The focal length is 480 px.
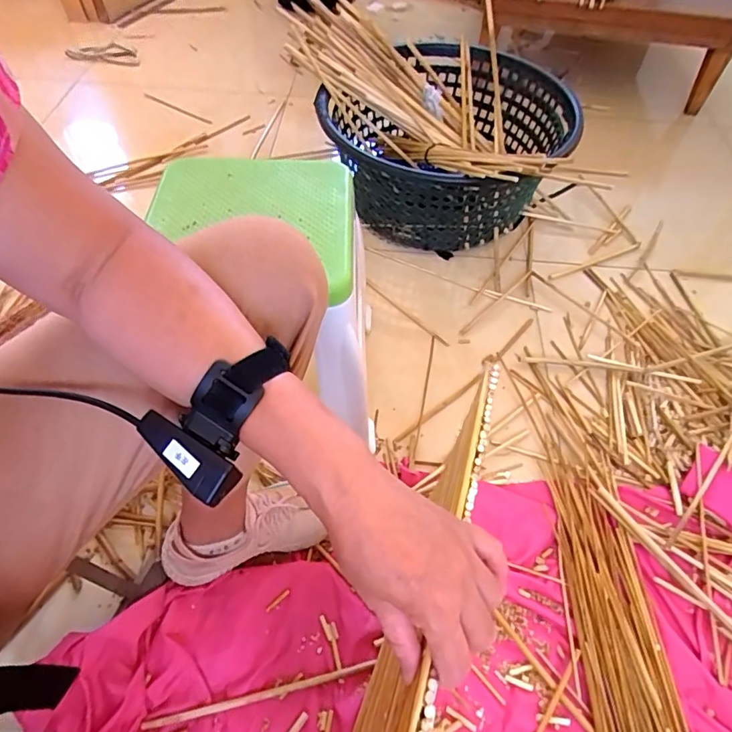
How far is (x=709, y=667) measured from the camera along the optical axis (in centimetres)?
59.5

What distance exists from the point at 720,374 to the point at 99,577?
1.01 meters

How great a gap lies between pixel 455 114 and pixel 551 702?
3.620 feet

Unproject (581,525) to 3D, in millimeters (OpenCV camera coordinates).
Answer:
(304, 225, 684)

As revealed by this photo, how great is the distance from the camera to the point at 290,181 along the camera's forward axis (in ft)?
2.02

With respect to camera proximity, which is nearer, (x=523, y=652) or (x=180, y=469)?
(x=180, y=469)

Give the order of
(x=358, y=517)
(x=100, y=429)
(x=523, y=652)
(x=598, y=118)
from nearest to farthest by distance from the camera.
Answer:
(x=358, y=517), (x=100, y=429), (x=523, y=652), (x=598, y=118)

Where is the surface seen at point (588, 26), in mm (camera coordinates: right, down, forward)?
(606, -925, 1320)

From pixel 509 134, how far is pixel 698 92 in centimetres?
74.8

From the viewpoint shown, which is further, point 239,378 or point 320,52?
point 320,52

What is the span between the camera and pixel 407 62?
3.635 ft

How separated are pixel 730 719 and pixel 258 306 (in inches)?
27.98

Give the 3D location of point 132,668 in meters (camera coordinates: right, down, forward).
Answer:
(-0.267, 0.346, 0.555)

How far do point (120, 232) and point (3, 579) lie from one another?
28.1 cm

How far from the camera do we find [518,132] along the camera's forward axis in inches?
44.24

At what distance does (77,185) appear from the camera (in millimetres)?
271

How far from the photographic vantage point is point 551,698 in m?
0.57

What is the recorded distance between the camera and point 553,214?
109.6 cm

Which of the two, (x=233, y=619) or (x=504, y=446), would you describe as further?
(x=504, y=446)

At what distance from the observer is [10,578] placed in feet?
1.21

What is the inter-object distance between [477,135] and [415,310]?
470 millimetres

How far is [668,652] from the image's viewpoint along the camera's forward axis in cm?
59.4

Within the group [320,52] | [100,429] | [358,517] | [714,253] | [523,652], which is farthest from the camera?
[714,253]
